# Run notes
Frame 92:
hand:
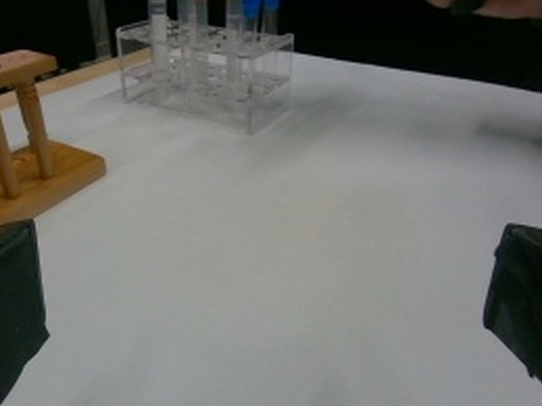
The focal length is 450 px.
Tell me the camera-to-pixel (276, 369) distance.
200 mm
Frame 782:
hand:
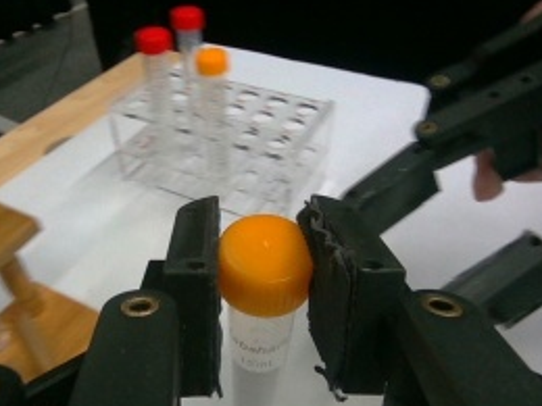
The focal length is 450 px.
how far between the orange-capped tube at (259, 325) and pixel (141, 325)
41 mm
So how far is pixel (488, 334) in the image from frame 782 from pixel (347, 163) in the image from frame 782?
347 mm
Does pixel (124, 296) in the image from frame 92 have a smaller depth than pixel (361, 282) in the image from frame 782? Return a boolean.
false
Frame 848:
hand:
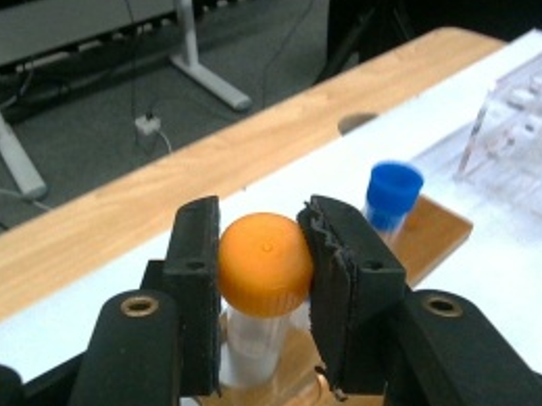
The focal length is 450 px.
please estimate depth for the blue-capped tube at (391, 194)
146 mm
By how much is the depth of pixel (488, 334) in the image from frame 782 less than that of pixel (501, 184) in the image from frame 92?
291 mm
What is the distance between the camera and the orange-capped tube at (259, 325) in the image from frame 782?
100 mm
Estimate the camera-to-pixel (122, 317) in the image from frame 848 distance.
65 mm
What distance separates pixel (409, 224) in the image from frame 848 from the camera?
186 mm
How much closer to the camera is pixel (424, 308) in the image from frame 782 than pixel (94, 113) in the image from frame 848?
1492 mm
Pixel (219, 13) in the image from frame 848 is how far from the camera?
2237 mm
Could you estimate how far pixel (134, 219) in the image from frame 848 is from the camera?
334 mm
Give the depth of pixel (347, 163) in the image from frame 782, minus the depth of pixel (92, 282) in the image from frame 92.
172 mm
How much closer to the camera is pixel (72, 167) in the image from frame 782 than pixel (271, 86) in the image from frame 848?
1290 mm
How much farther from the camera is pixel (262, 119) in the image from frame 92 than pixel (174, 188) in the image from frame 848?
69 mm
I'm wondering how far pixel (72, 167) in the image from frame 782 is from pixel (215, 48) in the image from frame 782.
188 mm
